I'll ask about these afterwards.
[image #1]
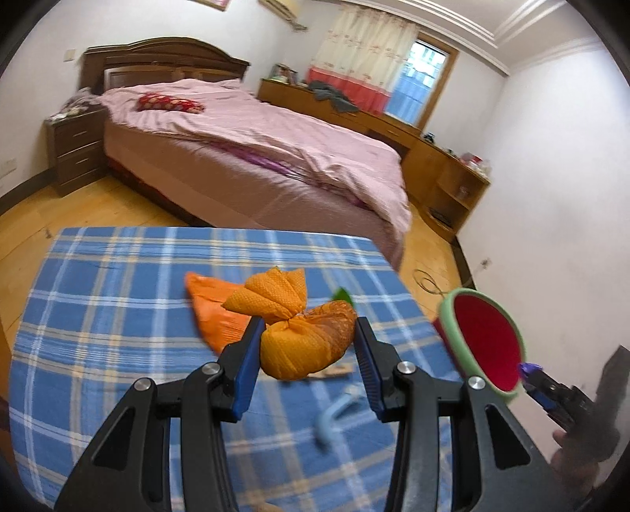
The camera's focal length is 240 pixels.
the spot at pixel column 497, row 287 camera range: 125.0 cm
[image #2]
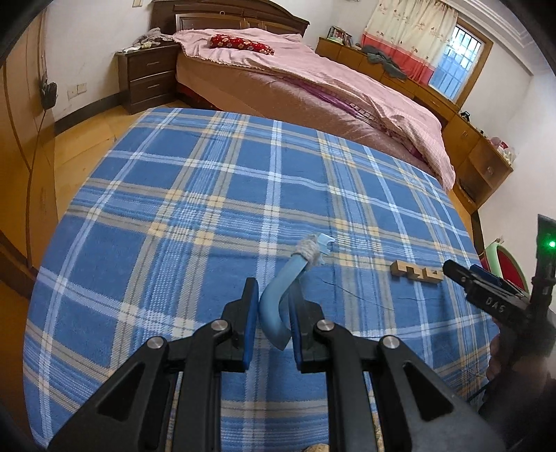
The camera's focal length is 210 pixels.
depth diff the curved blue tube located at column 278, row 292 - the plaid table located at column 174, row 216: -4.4 cm
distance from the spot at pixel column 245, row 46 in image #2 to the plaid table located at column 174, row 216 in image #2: 140.9 cm
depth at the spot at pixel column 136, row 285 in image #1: 21.9 cm
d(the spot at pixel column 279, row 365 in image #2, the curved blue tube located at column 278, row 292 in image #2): 4.9 cm
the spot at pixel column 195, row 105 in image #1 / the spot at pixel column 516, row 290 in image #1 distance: 215.1 cm
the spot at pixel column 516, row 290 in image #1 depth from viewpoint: 104.3 cm
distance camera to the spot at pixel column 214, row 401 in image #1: 6.2 cm
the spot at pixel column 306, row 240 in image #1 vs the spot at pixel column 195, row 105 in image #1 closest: the spot at pixel column 306, row 240 in image #1
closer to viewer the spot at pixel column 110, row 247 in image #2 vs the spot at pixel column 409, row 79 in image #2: the spot at pixel column 110, row 247 in image #2
